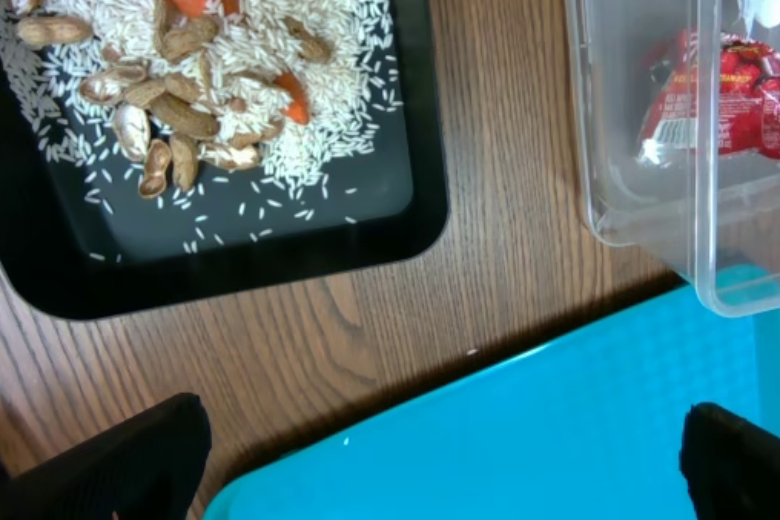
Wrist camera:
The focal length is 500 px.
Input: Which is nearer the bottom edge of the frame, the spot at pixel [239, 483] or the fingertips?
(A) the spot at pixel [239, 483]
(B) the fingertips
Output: A
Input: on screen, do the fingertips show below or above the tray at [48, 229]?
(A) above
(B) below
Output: B
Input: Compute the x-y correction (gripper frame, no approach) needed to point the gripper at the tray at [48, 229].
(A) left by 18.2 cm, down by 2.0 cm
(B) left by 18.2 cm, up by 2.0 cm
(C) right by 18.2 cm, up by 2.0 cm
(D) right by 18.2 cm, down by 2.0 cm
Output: A
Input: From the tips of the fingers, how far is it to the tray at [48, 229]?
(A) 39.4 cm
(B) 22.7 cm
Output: B
